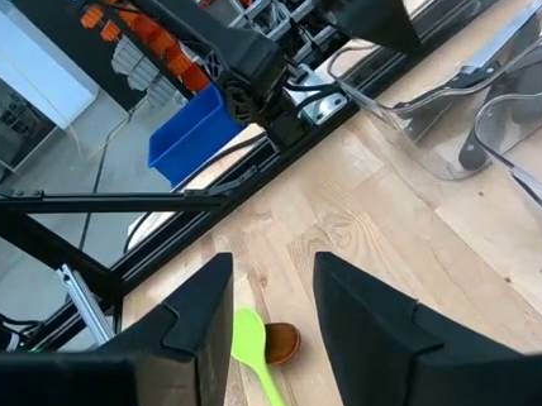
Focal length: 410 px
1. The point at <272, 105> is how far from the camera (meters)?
0.524 m
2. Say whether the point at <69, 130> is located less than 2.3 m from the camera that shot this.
nope
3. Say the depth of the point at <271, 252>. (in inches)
18.9 in
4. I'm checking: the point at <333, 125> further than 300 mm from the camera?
yep
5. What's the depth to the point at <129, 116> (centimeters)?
433.4 cm
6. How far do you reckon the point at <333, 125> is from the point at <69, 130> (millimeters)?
4679 mm
